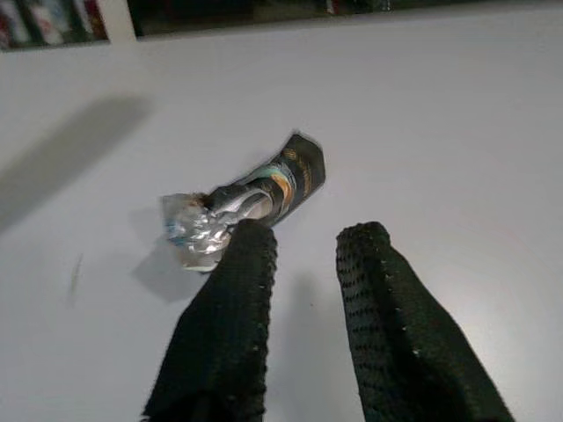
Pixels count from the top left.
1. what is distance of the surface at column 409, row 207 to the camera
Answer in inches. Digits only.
9.0
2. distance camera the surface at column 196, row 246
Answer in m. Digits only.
0.172
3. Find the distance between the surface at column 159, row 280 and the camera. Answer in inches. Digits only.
7.3
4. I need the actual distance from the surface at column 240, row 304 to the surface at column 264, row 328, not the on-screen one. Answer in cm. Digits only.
0.6
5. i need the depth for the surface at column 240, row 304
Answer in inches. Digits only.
2.6
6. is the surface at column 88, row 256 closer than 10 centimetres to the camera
No
